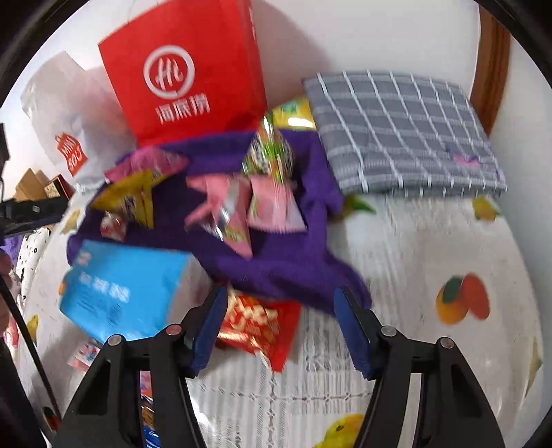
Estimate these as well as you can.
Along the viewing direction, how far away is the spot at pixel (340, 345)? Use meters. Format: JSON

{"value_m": 0.141}

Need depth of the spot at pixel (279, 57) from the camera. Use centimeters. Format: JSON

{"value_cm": 27.3}

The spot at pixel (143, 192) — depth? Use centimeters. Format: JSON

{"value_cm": 21.2}

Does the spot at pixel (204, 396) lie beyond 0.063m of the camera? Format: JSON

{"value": true}

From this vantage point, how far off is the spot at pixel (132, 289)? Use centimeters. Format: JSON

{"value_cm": 11.8}

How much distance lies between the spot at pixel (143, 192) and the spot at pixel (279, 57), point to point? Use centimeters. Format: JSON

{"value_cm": 30.8}

